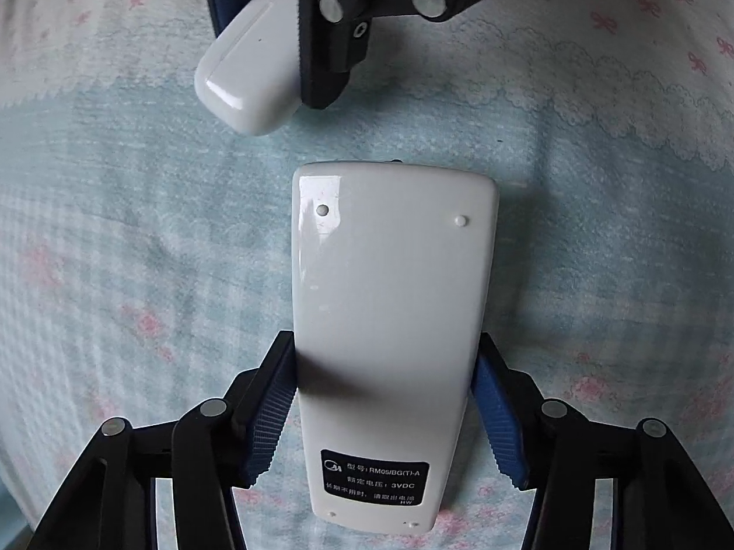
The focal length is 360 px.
### I need the width of the white remote @ (392, 243). I need it in meters. Roughly is fine. Tell me briefly.
Somewhere near 0.05 m.

